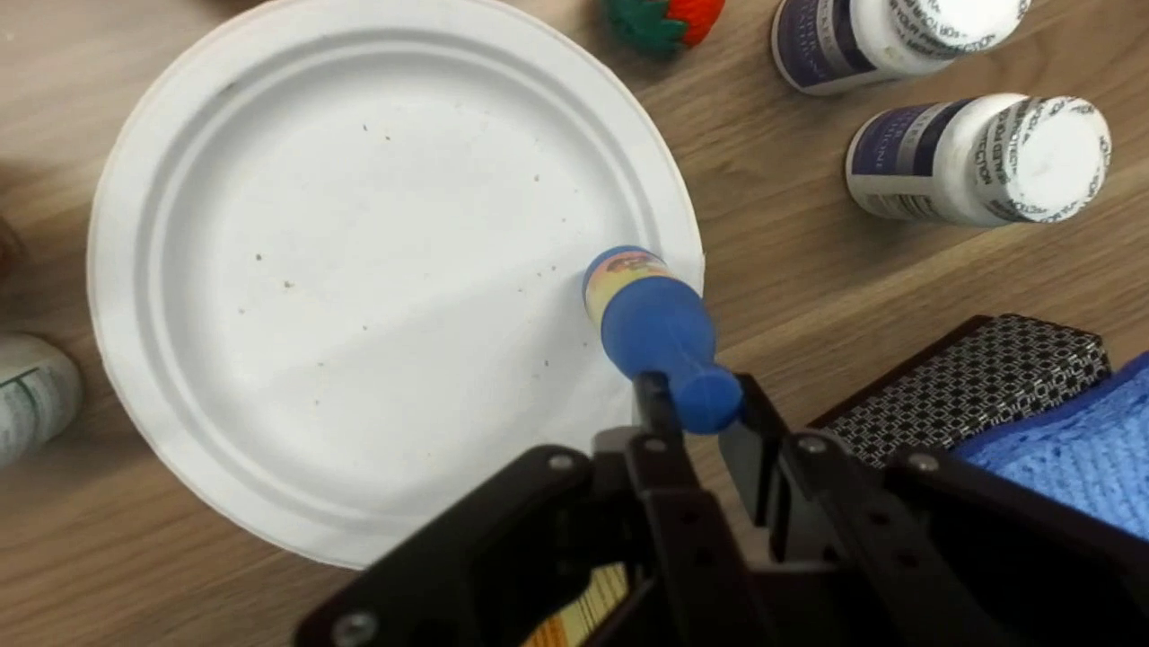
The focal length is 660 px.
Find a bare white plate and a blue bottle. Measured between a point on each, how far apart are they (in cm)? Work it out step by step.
Bare white plate: at (384, 163), depth ≈ 24.7 cm
Blue bottle: at (644, 306), depth ≈ 18.3 cm
Offset in the image plane ≈ 10.7 cm
Depth offset = 24.7 - 18.3 = 6.4 cm
Distance = √(offset in the image plane² + depth offset²) = √(10.7² + 6.4²) = 12.5 cm
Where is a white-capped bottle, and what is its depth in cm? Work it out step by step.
Pixel: (991, 160)
Edges: (973, 98), (984, 227)
Size in the image = √((984 - 973)² + (227 - 98)²) = 129 px
Real size ≈ 4.4 cm
Distance from the camera = focal length · real size / size in the image = 660 · 4.4 / 129 = 22.5 cm
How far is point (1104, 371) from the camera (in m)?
0.260
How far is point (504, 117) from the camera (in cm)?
25.0
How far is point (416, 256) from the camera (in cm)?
25.8
